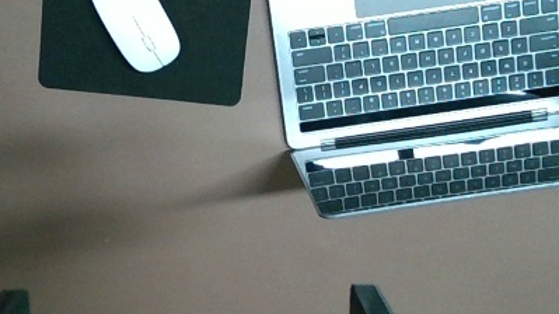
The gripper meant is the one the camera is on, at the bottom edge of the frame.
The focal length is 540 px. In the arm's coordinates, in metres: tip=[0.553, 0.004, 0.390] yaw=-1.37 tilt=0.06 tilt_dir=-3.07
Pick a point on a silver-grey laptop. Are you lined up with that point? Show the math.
Silver-grey laptop: pixel (423, 32)
Going straight down, the gripper lands at: (220, 99)
Error right in the image ≈ 0.204 m
Error up in the image ≈ 0.065 m
Image right, in the arm's axes = (cos(yaw), sin(yaw)) = (cos(-1.37), sin(-1.37)) = (0.199, -0.980)
Image up, in the arm's axes = (-sin(yaw), cos(yaw)) = (0.980, 0.199)
Move = error right * image right + error up * image up = 0.204 * (0.199, -0.980) + 0.065 * (0.980, 0.199) = (0.104, -0.187) m
Target = tip + move = (0.553, 0.004) + (0.104, -0.187) = (0.657, -0.183) m
Length of the move = sqrt(0.104^2 + (-0.187)^2) = 0.214 m
Lined up (within 0.02 m)? 0.214 >= 0.02, so no
